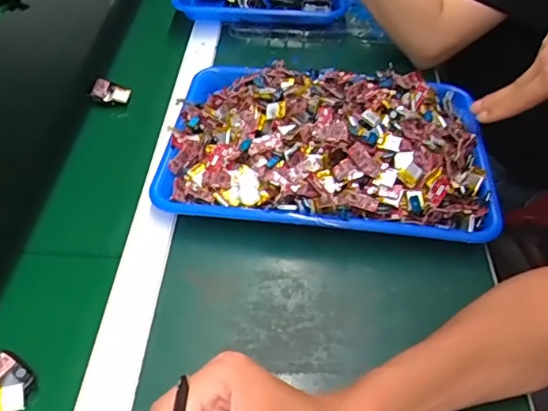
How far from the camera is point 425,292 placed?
18.89 inches

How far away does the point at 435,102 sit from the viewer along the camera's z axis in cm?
59.1

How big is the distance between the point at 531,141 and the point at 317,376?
1.803 ft

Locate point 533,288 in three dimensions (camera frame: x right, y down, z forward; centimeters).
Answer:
(19.3, 6.1, 40.8)

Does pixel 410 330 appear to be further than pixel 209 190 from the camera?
No

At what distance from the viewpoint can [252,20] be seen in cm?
76.7

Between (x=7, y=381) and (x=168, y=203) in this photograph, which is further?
(x=168, y=203)

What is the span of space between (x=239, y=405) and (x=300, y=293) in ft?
0.560

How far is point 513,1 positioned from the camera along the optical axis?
2.239 ft

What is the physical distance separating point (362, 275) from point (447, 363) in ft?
0.456

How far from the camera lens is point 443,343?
1.245ft

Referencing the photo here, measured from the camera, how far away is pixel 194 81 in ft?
2.173

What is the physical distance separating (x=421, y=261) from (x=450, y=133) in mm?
140

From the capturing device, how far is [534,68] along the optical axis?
1.666 ft

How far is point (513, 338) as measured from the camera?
1.279 feet

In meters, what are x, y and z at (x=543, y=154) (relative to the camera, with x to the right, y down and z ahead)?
(0.404, -0.076, 0.822)

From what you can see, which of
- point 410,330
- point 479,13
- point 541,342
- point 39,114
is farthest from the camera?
point 39,114

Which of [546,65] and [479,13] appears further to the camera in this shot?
[479,13]

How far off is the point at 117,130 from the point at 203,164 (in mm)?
193

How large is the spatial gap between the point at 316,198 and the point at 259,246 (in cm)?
7.1

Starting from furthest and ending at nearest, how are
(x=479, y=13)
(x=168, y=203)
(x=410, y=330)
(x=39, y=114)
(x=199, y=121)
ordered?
1. (x=39, y=114)
2. (x=479, y=13)
3. (x=199, y=121)
4. (x=168, y=203)
5. (x=410, y=330)

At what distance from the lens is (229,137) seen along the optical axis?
0.559 metres

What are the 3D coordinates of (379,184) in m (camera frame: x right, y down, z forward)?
(0.096, -0.019, 0.502)
